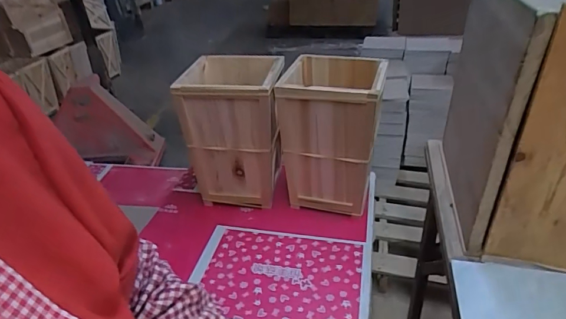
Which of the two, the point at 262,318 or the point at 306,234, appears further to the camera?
the point at 306,234

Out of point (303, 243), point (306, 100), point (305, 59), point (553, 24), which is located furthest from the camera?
point (305, 59)

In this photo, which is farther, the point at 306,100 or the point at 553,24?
the point at 306,100

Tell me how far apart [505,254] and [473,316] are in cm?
12.8

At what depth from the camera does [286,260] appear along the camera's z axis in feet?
3.247

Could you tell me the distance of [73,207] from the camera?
0.235 meters

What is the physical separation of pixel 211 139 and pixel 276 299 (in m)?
0.426

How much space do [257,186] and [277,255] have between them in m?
0.203

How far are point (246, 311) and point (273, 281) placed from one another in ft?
0.345

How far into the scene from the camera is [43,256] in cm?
20.0

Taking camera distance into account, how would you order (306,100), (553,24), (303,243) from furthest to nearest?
(303,243) > (306,100) > (553,24)

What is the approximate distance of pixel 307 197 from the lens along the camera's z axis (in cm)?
111.6

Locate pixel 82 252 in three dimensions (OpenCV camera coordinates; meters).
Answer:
(-0.110, 0.051, 0.219)

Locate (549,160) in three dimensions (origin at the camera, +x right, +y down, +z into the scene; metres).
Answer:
(0.331, 0.002, 0.494)

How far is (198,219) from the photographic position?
1142 millimetres

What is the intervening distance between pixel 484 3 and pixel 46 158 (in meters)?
0.702

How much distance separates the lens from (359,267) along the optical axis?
3.140 ft

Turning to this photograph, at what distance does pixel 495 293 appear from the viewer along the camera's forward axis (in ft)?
1.780

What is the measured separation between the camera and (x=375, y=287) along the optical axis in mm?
1403

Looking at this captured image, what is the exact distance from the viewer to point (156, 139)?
2178 mm

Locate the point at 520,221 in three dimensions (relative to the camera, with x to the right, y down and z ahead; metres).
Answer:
(0.332, 0.087, 0.556)

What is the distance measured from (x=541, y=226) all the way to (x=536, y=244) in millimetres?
33

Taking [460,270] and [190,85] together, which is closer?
[460,270]
